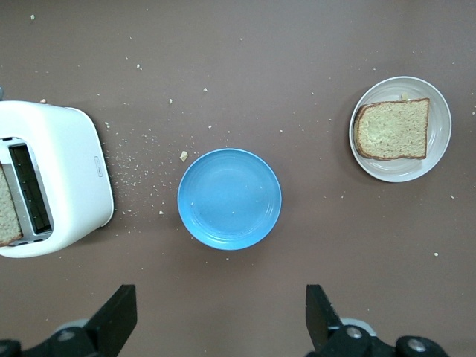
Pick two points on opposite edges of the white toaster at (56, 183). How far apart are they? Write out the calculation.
Physical span ≈ 22.0 cm
Edge pixels: (56, 106), (56, 250)
Apparent span = 250 - 106 = 144 px
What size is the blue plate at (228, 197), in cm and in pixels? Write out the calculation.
Physical span ≈ 19.8 cm
Edge pixels: (178, 199), (281, 199)
Apparent span = 281 - 178 = 103 px
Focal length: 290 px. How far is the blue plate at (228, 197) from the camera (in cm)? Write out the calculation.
Depth = focal length × physical span / apparent span = 290 × 19.8 / 103 = 55.7 cm
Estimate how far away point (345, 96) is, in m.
0.55
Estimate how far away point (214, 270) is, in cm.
59.3
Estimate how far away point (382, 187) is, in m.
0.58
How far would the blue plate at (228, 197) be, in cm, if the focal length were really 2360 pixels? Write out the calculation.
Depth = focal length × physical span / apparent span = 2360 × 19.8 / 103 = 453.7 cm
